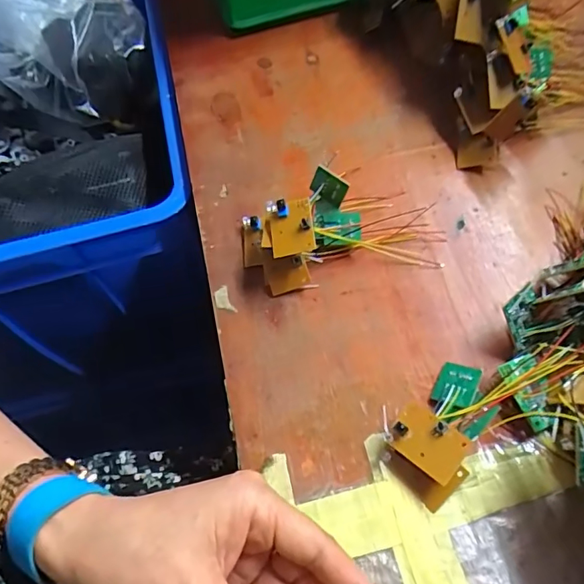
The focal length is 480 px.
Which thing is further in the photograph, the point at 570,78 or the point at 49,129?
the point at 49,129

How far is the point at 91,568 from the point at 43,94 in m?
0.618

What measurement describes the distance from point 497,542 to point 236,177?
13.25 inches

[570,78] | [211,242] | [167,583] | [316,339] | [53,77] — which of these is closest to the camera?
[167,583]

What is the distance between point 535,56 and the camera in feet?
1.439

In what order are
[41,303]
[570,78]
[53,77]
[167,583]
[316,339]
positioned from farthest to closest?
[53,77] > [41,303] > [570,78] > [316,339] > [167,583]

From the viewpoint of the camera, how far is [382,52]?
53.0 centimetres

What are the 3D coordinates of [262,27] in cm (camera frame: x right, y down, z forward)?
(-3.5, -31.4, 57.4)

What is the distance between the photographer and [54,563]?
0.667 ft

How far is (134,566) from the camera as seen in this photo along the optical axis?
0.631 ft

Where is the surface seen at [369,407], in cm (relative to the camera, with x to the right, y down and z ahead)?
(5.1, 7.6, 31.7)

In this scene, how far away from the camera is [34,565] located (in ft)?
0.688

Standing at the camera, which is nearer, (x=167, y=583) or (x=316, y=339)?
(x=167, y=583)

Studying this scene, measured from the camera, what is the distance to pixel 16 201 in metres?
0.474

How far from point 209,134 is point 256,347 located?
0.786 ft

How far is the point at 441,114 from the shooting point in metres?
0.457

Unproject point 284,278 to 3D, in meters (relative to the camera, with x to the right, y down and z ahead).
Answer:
(-0.006, -0.010, 0.365)

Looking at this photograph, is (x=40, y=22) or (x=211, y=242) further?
(x=40, y=22)

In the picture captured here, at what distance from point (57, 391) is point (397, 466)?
1.926 feet

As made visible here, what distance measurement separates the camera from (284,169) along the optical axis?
43.0 cm

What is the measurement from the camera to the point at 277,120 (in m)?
0.468

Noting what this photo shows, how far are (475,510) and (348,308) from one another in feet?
0.501

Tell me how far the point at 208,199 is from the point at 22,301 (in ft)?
0.769
